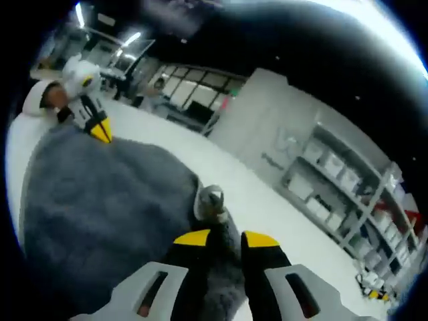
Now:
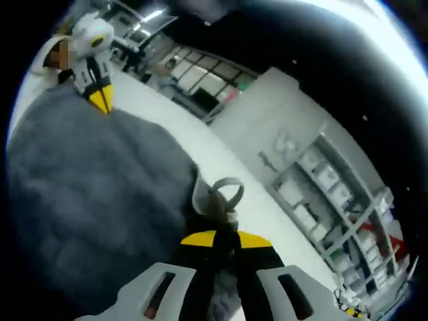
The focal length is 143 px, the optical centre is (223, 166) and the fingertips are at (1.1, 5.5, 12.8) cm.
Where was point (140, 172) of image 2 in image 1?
[145, 189]
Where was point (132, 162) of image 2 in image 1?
[137, 181]
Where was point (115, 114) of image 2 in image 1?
[116, 142]
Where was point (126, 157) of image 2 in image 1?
[131, 178]
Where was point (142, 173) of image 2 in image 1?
[147, 189]
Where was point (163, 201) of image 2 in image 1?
[169, 211]
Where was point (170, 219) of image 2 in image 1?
[178, 226]
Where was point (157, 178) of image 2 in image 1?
[162, 192]
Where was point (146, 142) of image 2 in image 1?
[148, 162]
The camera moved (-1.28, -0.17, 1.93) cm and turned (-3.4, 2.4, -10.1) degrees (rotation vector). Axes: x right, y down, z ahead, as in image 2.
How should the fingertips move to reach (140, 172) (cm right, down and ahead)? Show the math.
In image 1: (145, 189)
Lens distortion: too large to triangulate
Depth by eye: about 15.3 cm
Right of the camera: about -10.2 cm
Down from the camera: about 0.7 cm
From the fingertips = (right, down, depth) - fingertips = (-10.2, 0.7, 15.3) - (1.1, 5.5, 12.8) = (-11.3, -4.8, 2.5) cm
Between the fingers? no
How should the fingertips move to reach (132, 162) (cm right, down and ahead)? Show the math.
In image 1: (137, 181)
Lens distortion: too large to triangulate
Depth by eye: about 15.2 cm
Right of the camera: about -11.4 cm
Down from the camera: about -0.6 cm
From the fingertips = (right, down, depth) - fingertips = (-11.4, -0.6, 15.2) - (1.1, 5.5, 12.8) = (-12.5, -6.1, 2.4) cm
Between the fingers? no
